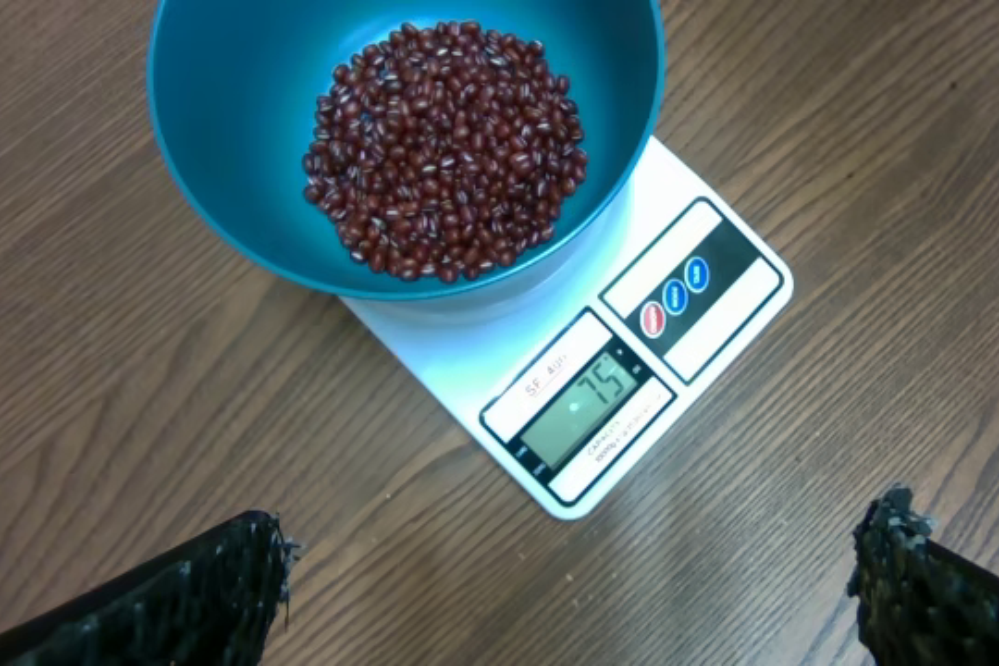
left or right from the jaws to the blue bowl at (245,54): Left.
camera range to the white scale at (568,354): 259 millimeters.
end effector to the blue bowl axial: 181 millimeters.
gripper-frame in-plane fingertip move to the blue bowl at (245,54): Left 127 millimeters / up 68 millimeters.
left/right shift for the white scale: Left 4 millimeters.
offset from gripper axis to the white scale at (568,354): Left 4 millimeters / down 49 millimeters.
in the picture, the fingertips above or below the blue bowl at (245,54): Below.
